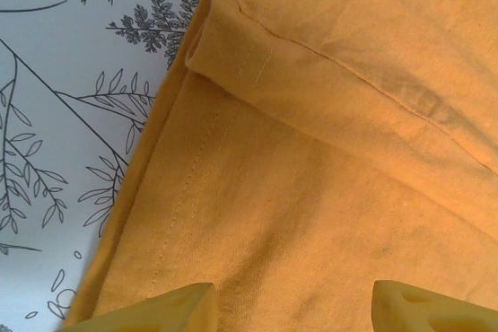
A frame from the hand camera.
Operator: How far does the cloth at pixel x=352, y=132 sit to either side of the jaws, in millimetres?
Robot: 27mm right
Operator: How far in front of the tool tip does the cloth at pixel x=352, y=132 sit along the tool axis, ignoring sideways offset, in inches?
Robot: roughly 3.2in
